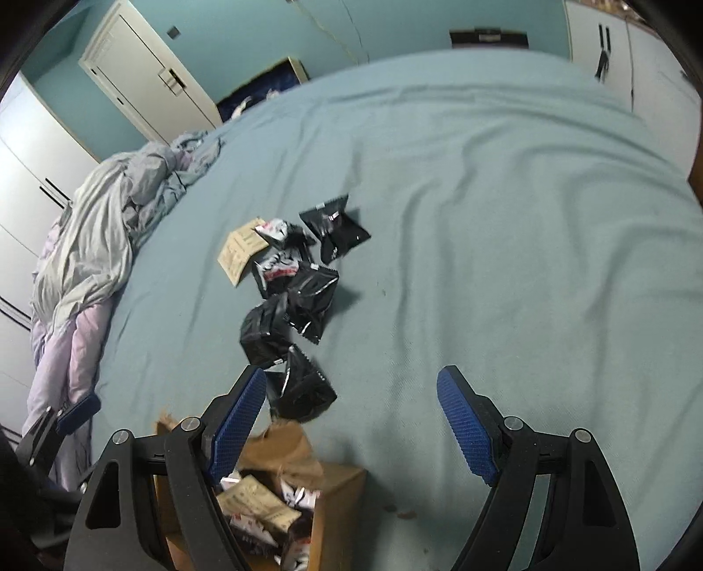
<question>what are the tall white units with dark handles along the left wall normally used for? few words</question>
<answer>Storing clothes and household items</answer>
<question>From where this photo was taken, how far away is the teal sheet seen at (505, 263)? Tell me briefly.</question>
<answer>Somewhere near 205 millimetres.</answer>
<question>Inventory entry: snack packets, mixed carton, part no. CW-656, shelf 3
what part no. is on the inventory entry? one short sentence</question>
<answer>The part number is CW-656.</answer>
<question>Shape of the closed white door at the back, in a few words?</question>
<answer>Rectangular, with flat panels</answer>
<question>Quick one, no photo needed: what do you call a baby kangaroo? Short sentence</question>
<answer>A baby kangaroo is called a joey.</answer>
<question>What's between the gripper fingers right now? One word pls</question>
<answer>Nothing</answer>
